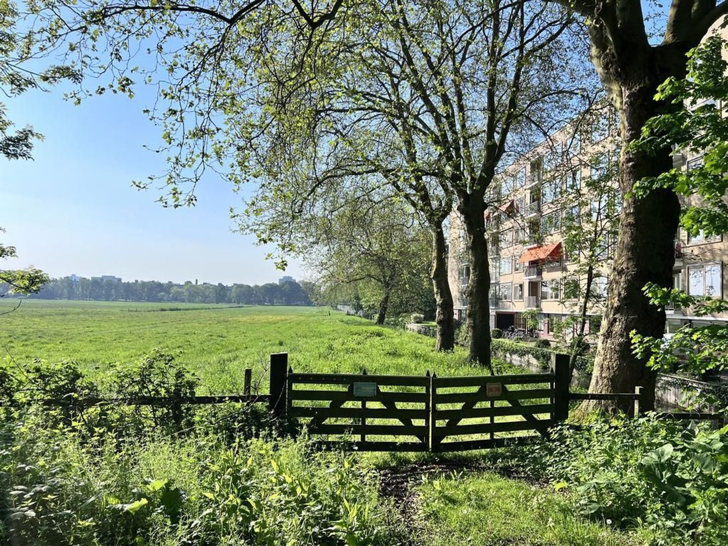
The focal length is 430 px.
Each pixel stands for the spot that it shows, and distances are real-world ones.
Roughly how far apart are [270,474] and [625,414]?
5.13 m

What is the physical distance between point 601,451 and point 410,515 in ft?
7.21

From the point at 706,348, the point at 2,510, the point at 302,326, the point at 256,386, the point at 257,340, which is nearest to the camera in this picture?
the point at 2,510

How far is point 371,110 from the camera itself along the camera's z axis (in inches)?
536

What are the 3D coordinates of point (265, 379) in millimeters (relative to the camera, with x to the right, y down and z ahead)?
(-2613, 2827, 11391)

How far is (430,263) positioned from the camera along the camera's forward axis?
3506cm

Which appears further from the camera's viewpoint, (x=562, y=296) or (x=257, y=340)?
(x=257, y=340)

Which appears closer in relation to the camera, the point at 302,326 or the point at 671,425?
the point at 671,425

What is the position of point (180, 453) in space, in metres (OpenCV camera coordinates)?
(-1.96, 1.92, 4.59)

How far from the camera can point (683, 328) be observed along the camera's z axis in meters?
4.34

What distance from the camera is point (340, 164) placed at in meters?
14.5

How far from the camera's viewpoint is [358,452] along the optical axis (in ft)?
22.0

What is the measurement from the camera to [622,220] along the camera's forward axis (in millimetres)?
7152

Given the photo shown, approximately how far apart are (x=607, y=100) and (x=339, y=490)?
1264 centimetres

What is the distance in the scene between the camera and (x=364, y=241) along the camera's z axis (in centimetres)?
2684

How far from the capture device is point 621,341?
6938 millimetres

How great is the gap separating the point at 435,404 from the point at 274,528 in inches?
161

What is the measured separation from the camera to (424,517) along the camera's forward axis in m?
4.40

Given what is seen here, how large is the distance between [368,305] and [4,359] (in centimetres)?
5098

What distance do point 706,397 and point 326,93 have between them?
8105 millimetres

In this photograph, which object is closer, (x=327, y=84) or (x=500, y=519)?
(x=500, y=519)

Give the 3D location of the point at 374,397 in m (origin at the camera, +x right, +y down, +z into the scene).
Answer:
(0.17, 1.96, 6.79)

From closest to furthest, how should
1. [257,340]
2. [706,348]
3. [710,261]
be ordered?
[706,348]
[710,261]
[257,340]
